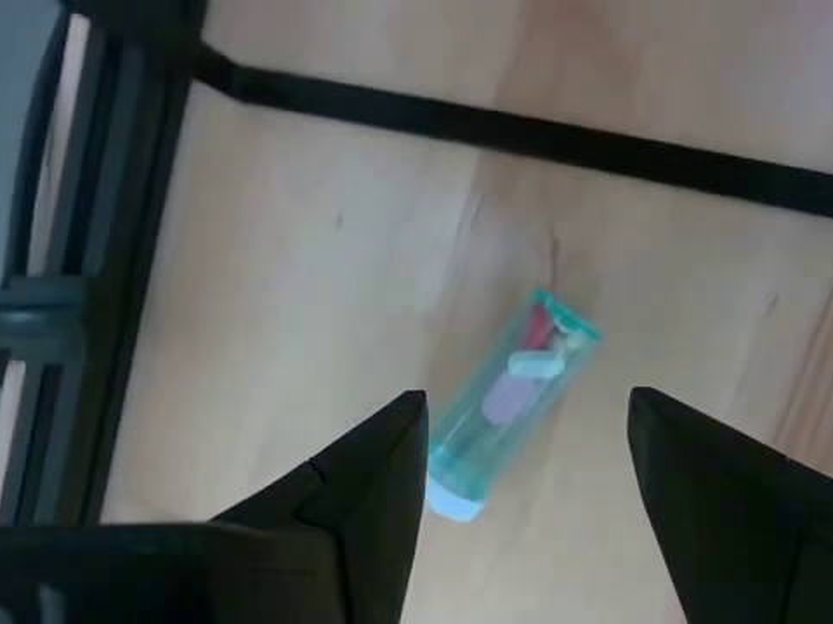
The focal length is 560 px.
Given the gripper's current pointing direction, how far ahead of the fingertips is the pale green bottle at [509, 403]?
49mm
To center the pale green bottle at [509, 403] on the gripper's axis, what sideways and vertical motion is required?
left 1mm, down 24mm
